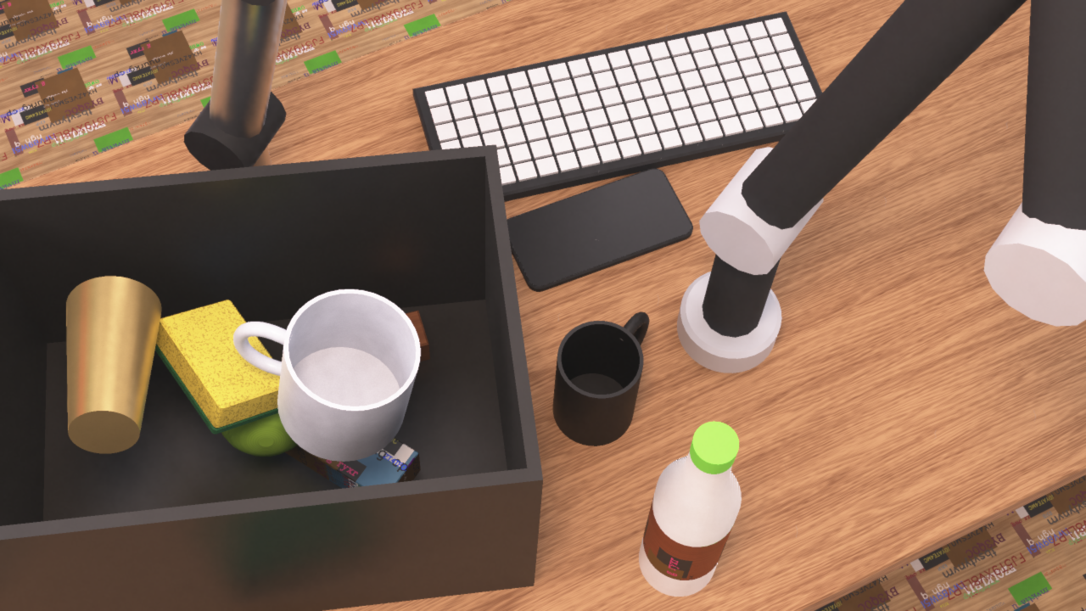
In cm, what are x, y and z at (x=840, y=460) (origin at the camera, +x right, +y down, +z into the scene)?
(23.9, 12.5, 124.4)

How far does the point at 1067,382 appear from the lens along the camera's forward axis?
1283 mm

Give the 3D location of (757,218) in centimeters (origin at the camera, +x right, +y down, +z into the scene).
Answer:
(15.1, -6.1, 108.8)

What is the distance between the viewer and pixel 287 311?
1272 millimetres

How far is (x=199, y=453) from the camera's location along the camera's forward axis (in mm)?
1226

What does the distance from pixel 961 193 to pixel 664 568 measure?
1.525 ft

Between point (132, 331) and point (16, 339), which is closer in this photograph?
point (132, 331)

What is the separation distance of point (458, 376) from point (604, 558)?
193 mm

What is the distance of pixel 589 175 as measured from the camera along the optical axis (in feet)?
4.424

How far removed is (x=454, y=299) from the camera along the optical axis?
50.83 inches

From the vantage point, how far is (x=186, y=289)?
4.001 ft

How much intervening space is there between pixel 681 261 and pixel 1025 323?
29.5cm

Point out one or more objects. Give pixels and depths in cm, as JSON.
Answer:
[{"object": "bottle", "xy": [692, 513], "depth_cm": 105.0}, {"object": "cup", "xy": [109, 361], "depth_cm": 103.0}]

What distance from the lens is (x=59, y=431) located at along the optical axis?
1.231 m

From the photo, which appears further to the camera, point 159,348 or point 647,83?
point 647,83

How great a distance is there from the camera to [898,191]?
1367mm

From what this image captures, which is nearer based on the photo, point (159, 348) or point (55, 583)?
point (55, 583)

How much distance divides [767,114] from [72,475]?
0.668m
